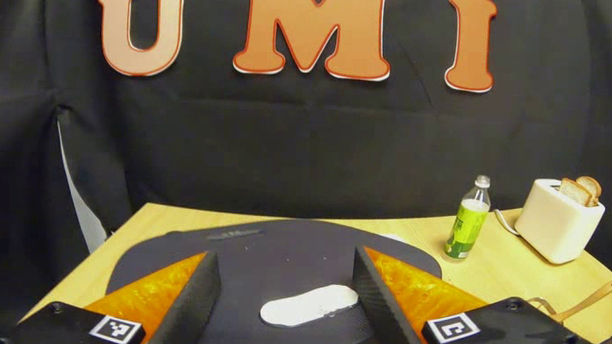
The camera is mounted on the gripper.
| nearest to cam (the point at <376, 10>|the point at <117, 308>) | The point at <117, 308>. |
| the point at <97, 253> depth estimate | 0.460 m. |
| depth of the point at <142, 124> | 0.679 m. |
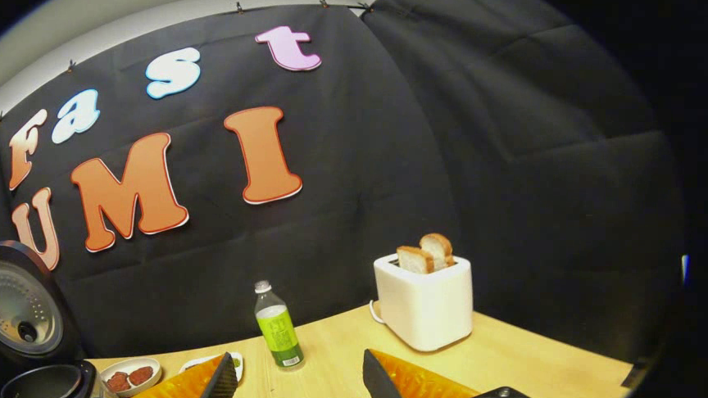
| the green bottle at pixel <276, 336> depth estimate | 0.388 m. |
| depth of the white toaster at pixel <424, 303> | 0.367 m. |
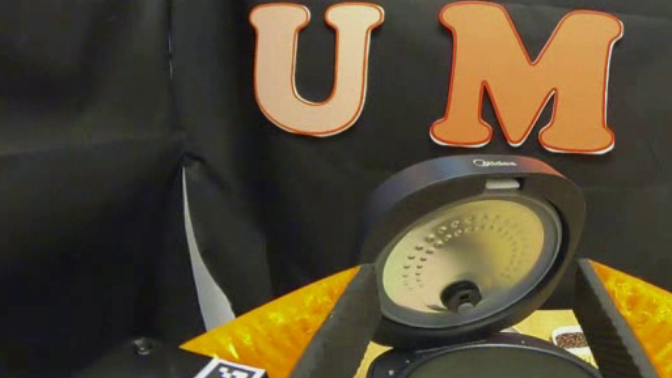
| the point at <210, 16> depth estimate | 0.913 m. |
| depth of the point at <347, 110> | 0.841 m. |
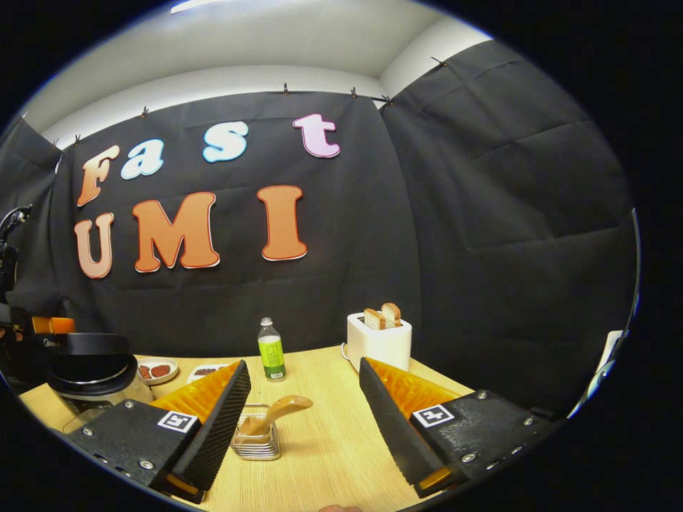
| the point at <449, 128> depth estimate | 0.735 m. |
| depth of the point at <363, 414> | 0.356 m. |
